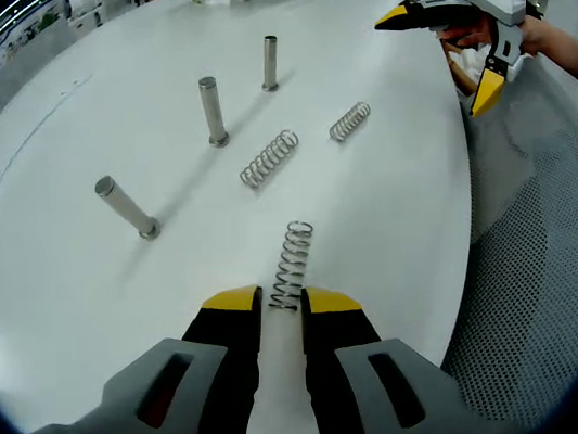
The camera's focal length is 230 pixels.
> How much jaw opening does the fitted spring near (289, 283) require?
A. 0.032 m B. 0.017 m
B
> What's nearer the camera in this picture, the fitted spring near (289, 283) or the metal pin near (107, 190)?
A. the fitted spring B. the metal pin
B
